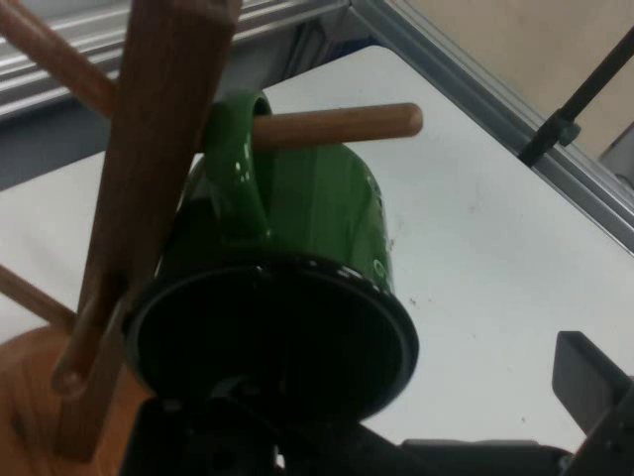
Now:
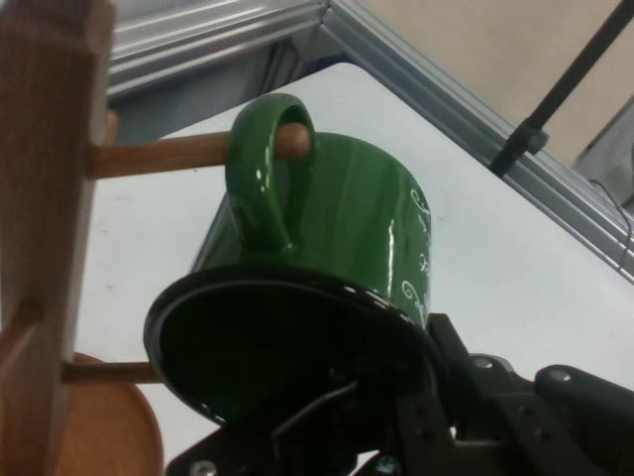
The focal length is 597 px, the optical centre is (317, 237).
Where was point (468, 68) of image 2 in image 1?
[497, 57]
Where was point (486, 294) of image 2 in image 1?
[516, 284]
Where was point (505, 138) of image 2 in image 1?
[535, 129]
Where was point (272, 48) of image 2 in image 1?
[299, 29]
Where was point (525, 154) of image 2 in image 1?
[554, 146]
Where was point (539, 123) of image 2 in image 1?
[571, 115]
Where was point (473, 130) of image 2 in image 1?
[500, 119]
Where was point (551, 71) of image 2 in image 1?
[582, 63]
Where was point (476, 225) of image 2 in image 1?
[507, 215]
